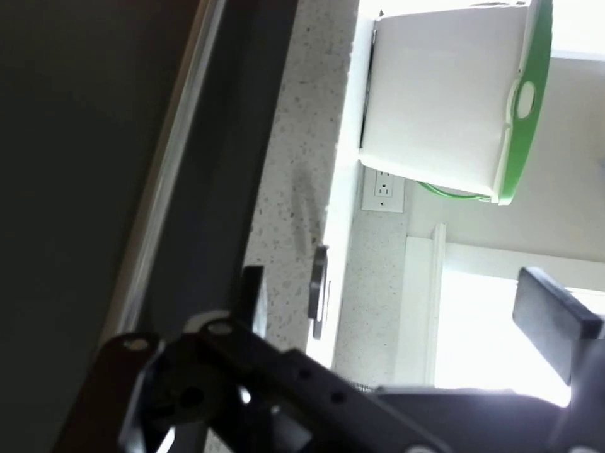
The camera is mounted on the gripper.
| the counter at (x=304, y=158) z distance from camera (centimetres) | 23.3 |
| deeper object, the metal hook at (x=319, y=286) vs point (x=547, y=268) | point (x=547, y=268) |
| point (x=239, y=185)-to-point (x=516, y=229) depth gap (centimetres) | 62.9 |
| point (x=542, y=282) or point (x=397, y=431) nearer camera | point (x=397, y=431) |
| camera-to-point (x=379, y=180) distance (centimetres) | 89.7 |
